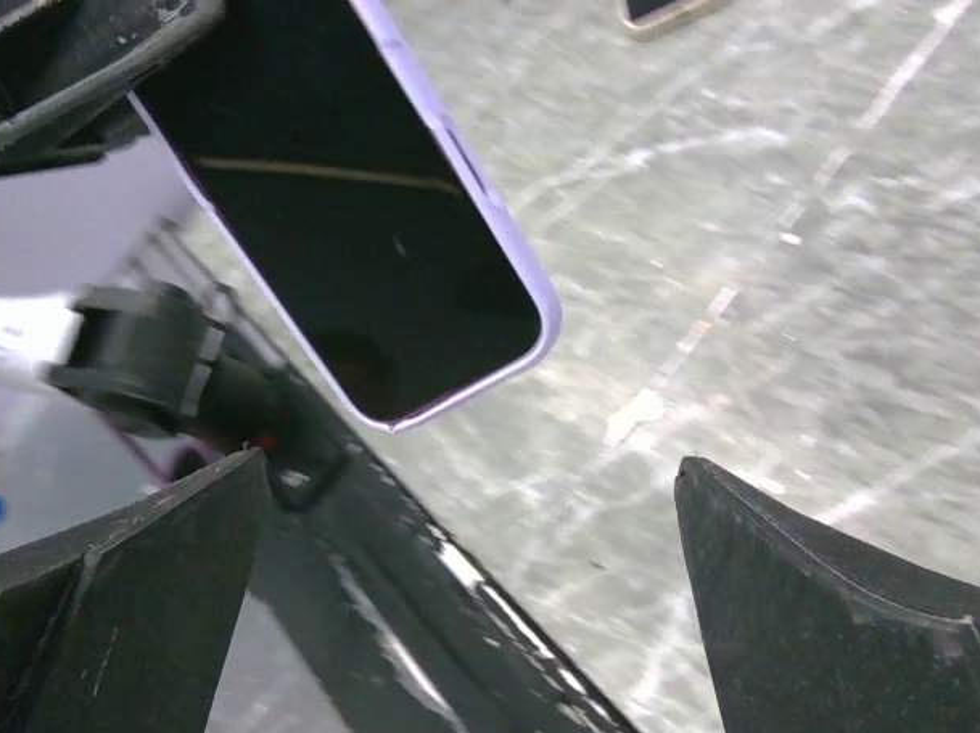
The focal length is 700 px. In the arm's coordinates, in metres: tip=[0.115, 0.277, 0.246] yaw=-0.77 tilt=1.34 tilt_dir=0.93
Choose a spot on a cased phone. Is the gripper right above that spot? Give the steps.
Cased phone: at (295, 111)
Spot straight below the gripper: (714, 604)
Error right in the image ≈ -0.035 m
Error up in the image ≈ 0.090 m
Image right, in the arm's axes = (cos(yaw), sin(yaw)) = (cos(-0.77), sin(-0.77)) = (0.718, -0.696)
Image up, in the arm's axes = (-sin(yaw), cos(yaw)) = (0.696, 0.718)
Move = error right × image right + error up × image up = -0.035 × (0.718, -0.696) + 0.090 × (0.696, 0.718) = (0.038, 0.089) m
Target = tip + move = (0.115, 0.277) + (0.038, 0.089) = (0.153, 0.366) m
Distance to move = √(0.038² + 0.089²) = 0.097 m
Lined up (within 0.02 m)? 0.097 ≥ 0.02, so no
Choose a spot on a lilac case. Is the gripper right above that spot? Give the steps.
Lilac case: at (390, 52)
Spot straight below the gripper: (714, 604)
Error right in the image ≈ -0.004 m
Error up in the image ≈ 0.093 m
Image right, in the arm's axes = (cos(yaw), sin(yaw)) = (cos(-0.77), sin(-0.77)) = (0.718, -0.696)
Image up, in the arm's axes = (-sin(yaw), cos(yaw)) = (0.696, 0.718)
Move = error right × image right + error up × image up = -0.004 × (0.718, -0.696) + 0.093 × (0.696, 0.718) = (0.062, 0.070) m
Target = tip + move = (0.115, 0.277) + (0.062, 0.070) = (0.177, 0.347) m
Distance to move = √(0.062² + 0.070²) = 0.094 m
Lined up (within 0.02 m)? 0.094 ≥ 0.02, so no
